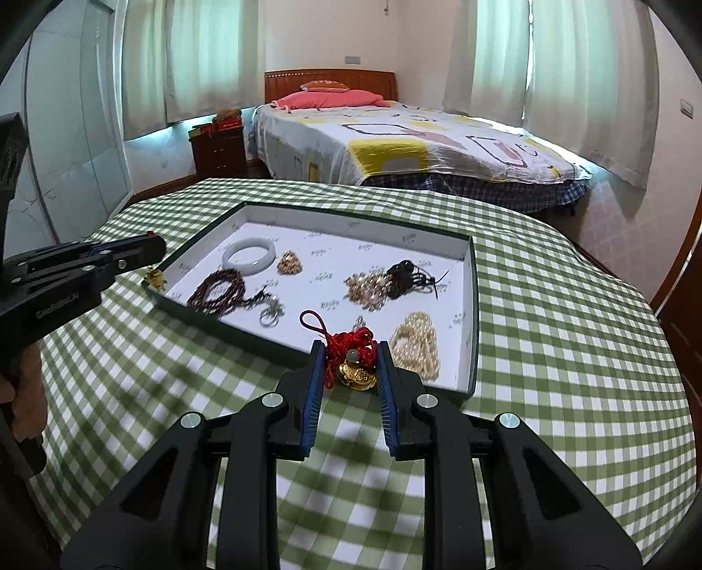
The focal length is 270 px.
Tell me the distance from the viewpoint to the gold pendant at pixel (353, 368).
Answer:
Roughly 114 mm from the viewpoint.
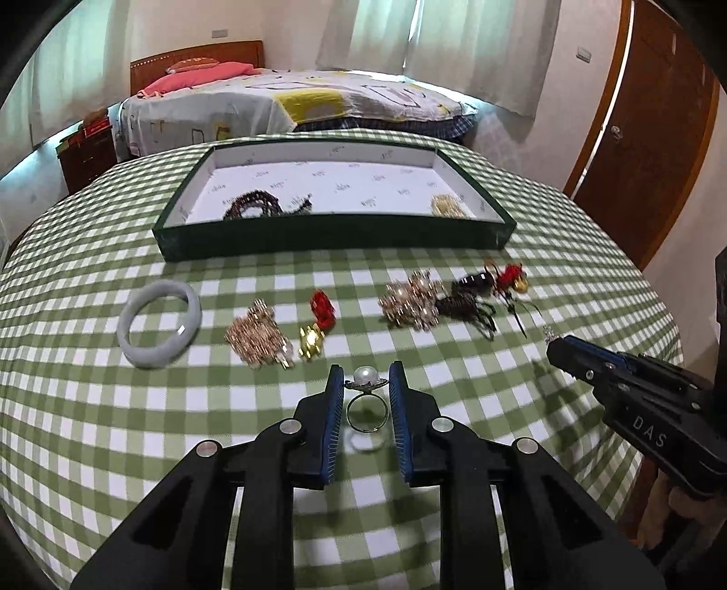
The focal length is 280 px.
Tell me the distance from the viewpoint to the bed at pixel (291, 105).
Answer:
Roughly 504 mm from the viewpoint.
